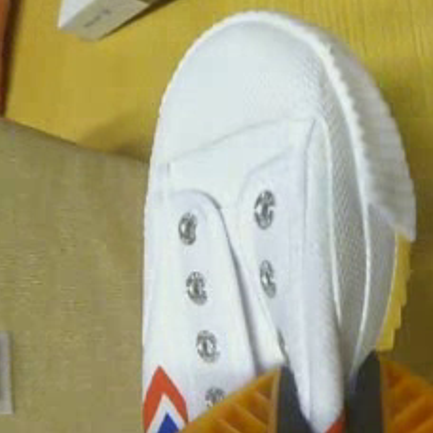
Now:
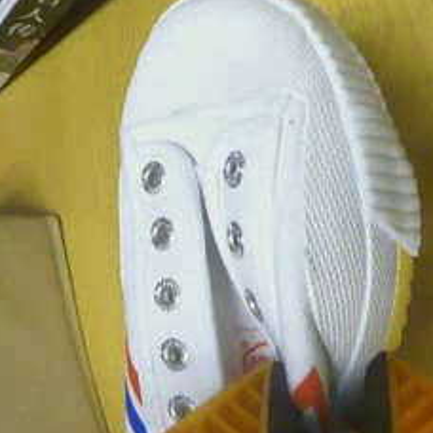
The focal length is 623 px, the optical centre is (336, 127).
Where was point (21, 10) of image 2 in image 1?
out of view
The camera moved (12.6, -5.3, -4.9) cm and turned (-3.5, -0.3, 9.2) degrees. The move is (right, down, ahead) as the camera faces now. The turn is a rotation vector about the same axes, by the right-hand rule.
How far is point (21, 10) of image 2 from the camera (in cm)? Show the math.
Match in image 1: out of view, so can't triangulate
Depth ≈ 39.7 cm
